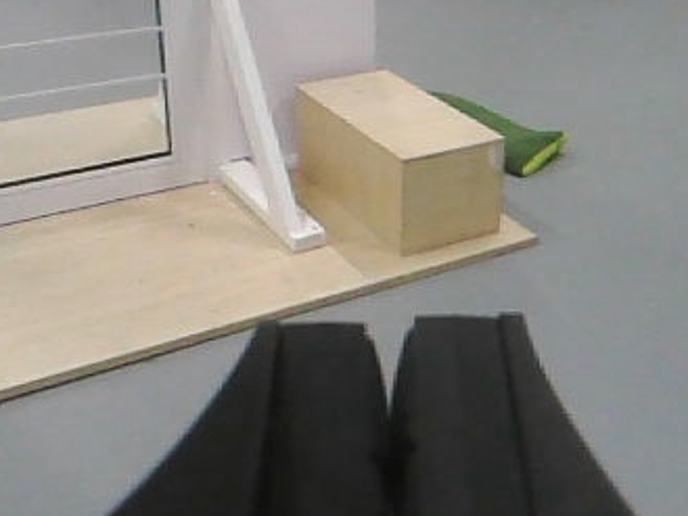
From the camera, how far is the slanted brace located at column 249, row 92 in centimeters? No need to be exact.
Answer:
201
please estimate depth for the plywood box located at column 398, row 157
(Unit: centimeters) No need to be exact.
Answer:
189
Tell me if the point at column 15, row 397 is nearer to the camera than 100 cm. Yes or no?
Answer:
No.
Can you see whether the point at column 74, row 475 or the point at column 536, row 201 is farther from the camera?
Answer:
point at column 536, row 201
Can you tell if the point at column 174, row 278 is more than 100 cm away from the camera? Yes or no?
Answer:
Yes.
